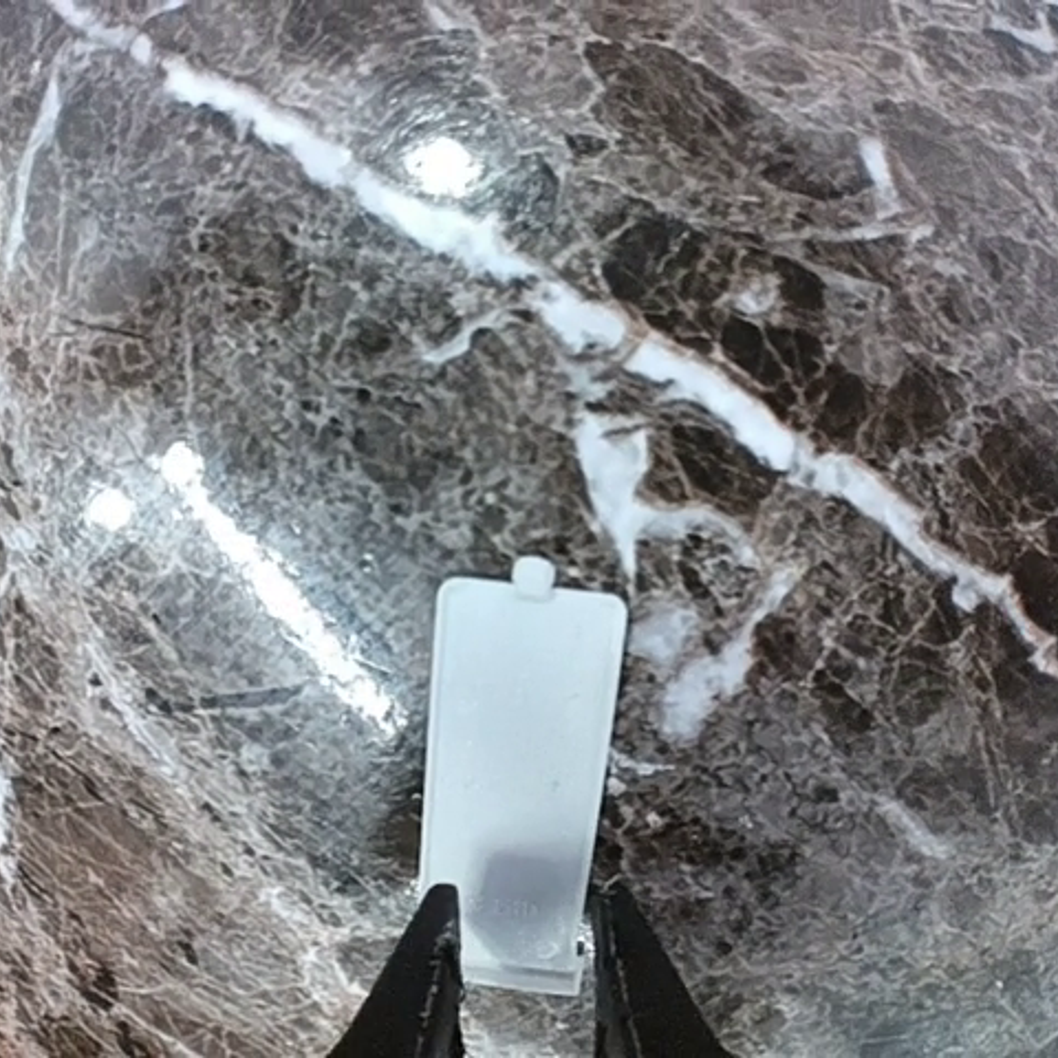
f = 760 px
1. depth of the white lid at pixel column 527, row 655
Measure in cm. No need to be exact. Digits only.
10
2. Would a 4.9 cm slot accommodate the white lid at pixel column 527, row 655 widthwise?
yes
